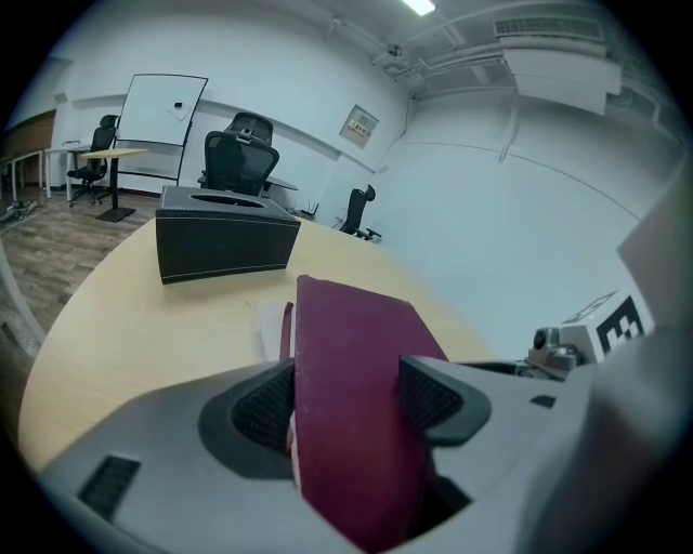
estimated depth of the spot at pixel column 334, row 258 (m) = 0.45
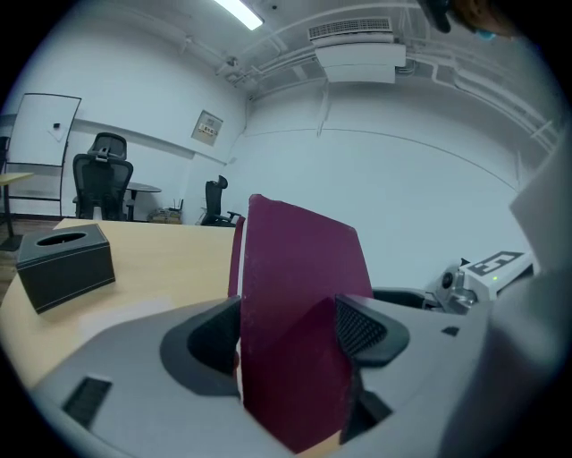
estimated depth of the cover seen at column 295, row 296 (m) = 0.08
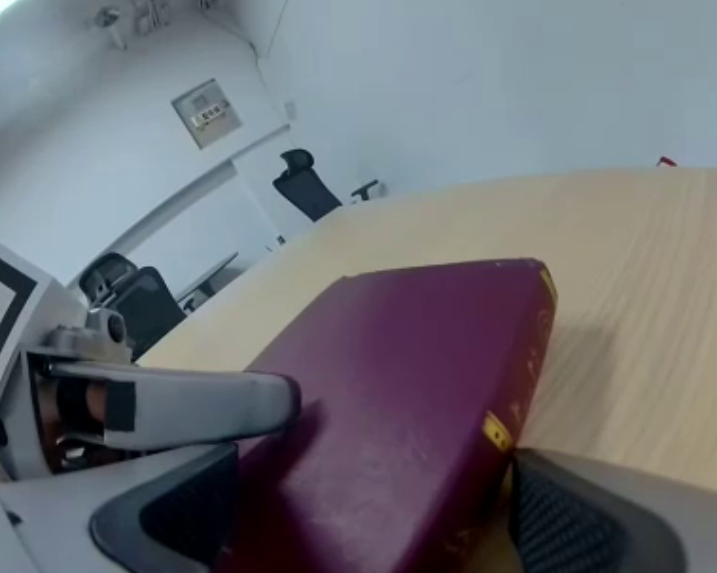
estimated depth of the maroon book seen at column 381, row 460 (m) = 0.08
